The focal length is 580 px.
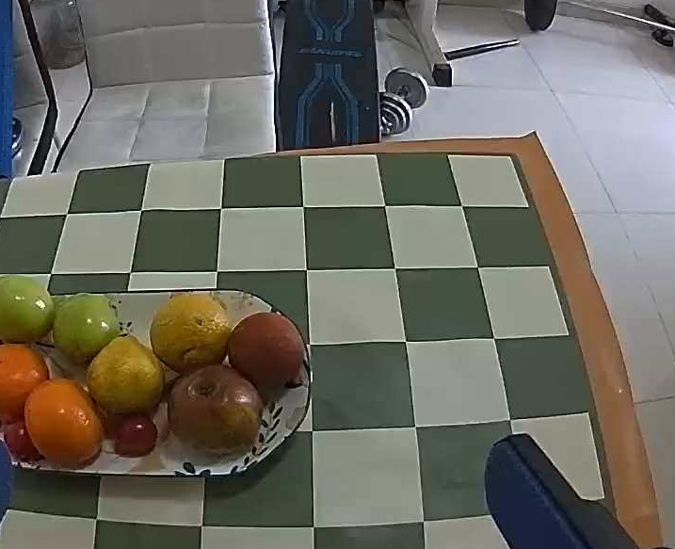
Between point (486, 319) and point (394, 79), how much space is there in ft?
4.501

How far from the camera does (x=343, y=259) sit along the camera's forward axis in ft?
1.688

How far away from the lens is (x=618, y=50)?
216.1 cm

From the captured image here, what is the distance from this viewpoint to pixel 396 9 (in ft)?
7.066

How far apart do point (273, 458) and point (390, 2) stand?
2.145 m

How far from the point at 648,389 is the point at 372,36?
1258 mm

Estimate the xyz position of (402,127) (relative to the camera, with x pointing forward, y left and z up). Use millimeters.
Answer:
(1623, -192, 417)

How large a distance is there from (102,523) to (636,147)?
1.951 meters

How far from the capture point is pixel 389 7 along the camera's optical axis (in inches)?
84.96

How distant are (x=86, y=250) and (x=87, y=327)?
13.0cm

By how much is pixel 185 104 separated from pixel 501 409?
0.891 m

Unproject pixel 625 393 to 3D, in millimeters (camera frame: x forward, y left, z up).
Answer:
(448, -250, -99)

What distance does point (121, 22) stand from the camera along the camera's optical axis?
3.337 feet

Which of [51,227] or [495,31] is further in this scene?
[495,31]

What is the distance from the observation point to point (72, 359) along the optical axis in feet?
1.304

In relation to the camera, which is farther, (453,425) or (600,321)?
(600,321)

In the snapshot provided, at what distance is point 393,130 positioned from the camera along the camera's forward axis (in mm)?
1608

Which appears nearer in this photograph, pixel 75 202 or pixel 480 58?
pixel 75 202

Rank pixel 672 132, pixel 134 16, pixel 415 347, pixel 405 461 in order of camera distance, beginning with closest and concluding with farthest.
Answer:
pixel 405 461, pixel 415 347, pixel 134 16, pixel 672 132

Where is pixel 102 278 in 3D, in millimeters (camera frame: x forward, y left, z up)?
(487, 208, -4)

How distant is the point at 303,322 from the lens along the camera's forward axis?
476 mm

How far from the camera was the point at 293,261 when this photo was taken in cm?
51.1

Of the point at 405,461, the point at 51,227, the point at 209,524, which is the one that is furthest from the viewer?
the point at 51,227
